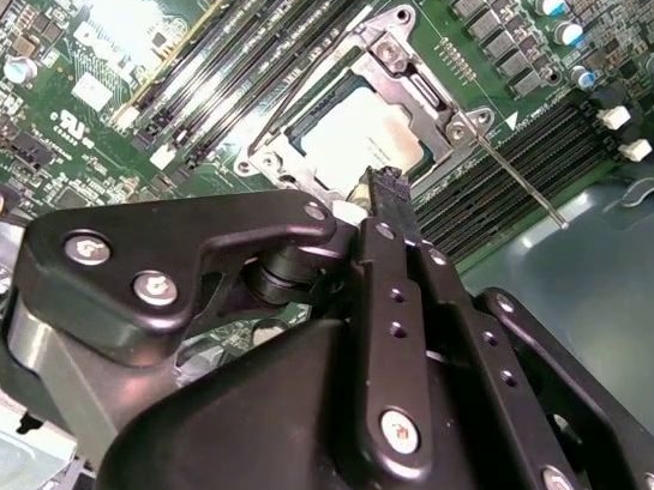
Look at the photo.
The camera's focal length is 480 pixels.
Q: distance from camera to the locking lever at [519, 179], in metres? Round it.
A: Maybe 0.22 m.
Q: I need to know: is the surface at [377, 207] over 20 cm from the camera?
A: No.
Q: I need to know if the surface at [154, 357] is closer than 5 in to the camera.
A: Yes.
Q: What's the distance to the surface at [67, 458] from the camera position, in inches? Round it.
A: Somewhere near 8 in.
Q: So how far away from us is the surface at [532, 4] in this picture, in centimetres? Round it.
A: 18 cm or so.
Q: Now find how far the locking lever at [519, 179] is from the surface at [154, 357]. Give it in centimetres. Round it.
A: I'd say 19 cm.
